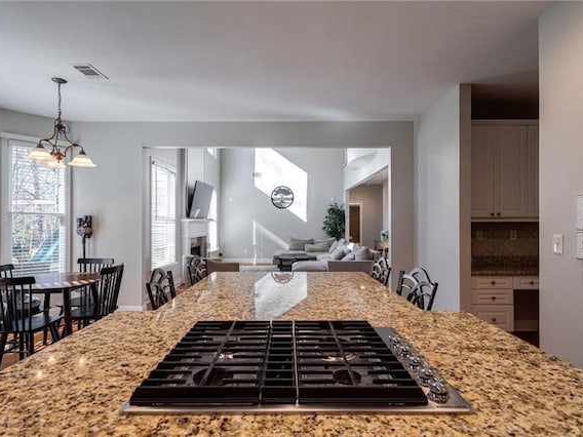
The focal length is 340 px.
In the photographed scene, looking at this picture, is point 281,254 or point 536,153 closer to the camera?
point 536,153

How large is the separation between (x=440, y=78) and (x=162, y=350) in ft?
11.4

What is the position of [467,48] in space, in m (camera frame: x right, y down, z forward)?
(1.43, -1.38, 2.80)

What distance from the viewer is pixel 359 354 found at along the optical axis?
94 centimetres

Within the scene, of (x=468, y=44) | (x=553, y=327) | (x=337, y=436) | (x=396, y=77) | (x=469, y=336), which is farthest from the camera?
(x=396, y=77)

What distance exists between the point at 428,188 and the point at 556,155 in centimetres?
222

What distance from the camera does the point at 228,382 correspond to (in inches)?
30.7

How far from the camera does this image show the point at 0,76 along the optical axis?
131 inches

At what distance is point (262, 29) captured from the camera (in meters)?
2.48

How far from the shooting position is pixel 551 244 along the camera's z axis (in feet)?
7.27

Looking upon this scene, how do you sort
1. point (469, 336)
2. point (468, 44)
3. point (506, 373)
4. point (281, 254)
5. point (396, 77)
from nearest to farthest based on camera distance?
1. point (506, 373)
2. point (469, 336)
3. point (468, 44)
4. point (396, 77)
5. point (281, 254)

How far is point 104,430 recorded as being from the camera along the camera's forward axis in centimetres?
64

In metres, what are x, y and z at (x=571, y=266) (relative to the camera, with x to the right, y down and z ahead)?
(1.67, 0.28, 2.06)

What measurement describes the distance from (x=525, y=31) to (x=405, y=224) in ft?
9.17

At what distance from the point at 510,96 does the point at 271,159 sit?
803 centimetres

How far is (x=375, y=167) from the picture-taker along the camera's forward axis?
23.5ft

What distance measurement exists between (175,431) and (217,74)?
3205mm

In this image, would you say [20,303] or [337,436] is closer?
[337,436]

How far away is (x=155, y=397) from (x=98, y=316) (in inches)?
120

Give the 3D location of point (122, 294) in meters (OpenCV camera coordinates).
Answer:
(-2.44, 1.10, 4.96)

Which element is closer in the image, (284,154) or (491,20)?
(491,20)

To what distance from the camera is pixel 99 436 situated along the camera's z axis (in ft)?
2.02

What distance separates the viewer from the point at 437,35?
2584 mm
